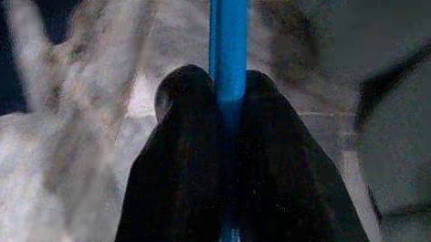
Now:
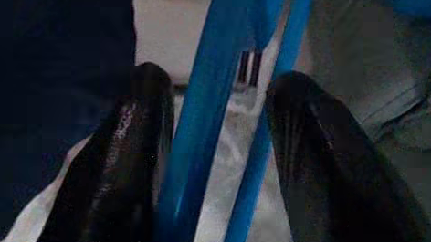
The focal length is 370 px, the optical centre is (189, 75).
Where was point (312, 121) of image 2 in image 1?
on the gripper
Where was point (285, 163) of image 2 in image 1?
on the gripper
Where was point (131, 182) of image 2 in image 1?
on the gripper
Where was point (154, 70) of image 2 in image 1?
on the gripper
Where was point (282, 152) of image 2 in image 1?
on the gripper
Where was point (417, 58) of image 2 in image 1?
out of view
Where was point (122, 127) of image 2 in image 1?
on the gripper
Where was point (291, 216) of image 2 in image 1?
on the gripper
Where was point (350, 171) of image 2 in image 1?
on the gripper
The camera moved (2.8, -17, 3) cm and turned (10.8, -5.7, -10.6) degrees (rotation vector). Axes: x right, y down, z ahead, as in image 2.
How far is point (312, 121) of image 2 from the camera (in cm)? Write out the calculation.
Same point in image 1: it moves with the camera, so can't triangulate
Depth ≈ 7.3 cm
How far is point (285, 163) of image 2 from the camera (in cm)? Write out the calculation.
Same point in image 1: it moves with the camera, so can't triangulate
Depth ≈ 8.5 cm
